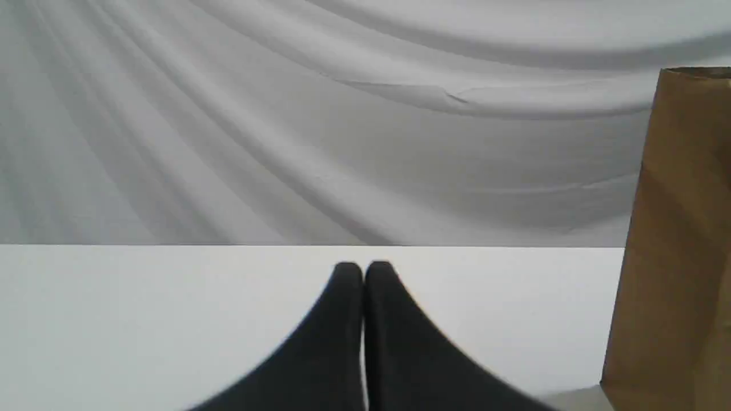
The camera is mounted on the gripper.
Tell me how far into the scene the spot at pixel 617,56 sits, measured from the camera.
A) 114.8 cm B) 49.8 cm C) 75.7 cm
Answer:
A
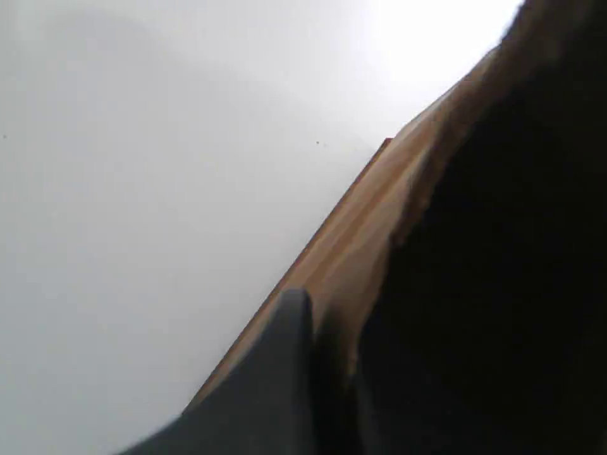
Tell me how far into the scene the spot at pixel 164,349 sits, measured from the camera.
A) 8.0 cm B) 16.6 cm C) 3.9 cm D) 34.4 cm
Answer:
D
